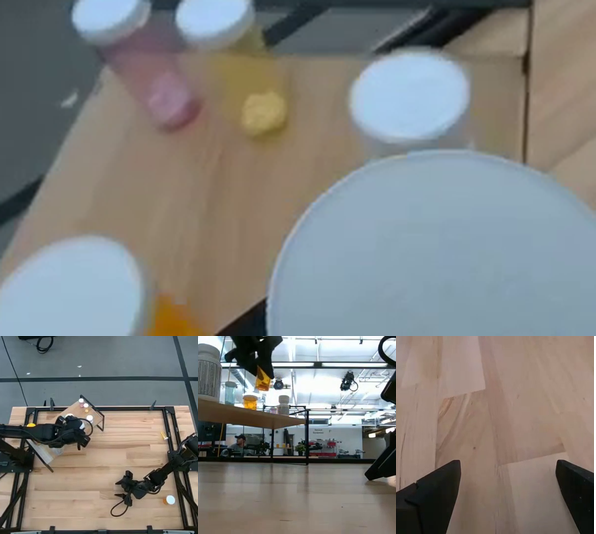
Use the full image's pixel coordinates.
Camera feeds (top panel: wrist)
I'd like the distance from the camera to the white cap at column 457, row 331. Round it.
7 centimeters.

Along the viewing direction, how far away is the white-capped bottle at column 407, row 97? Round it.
17 centimeters.

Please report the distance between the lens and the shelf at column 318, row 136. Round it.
26 centimeters.

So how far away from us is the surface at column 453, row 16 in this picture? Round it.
47 centimeters.

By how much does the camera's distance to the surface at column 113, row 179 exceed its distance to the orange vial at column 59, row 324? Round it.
12 centimeters.

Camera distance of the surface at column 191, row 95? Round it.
28 centimeters.

